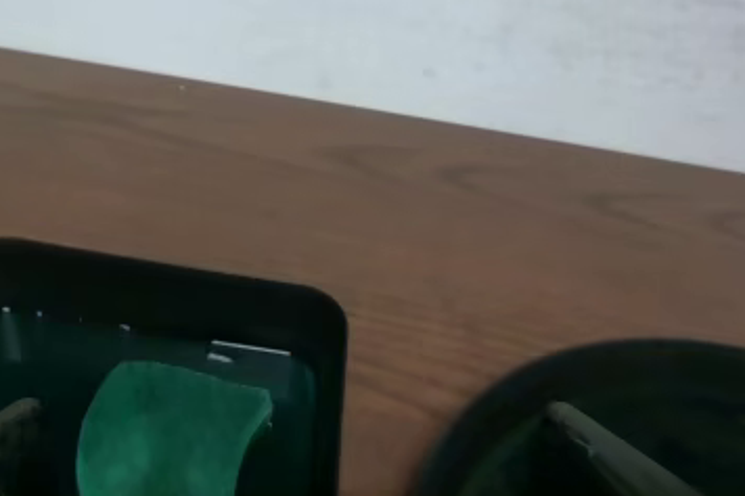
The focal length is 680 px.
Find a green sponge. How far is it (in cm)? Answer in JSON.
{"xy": [174, 419], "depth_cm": 26.8}
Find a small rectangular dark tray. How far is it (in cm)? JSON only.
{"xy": [26, 314], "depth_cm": 34.5}
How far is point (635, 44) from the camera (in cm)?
56.5
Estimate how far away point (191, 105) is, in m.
0.587
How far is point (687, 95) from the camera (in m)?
0.580
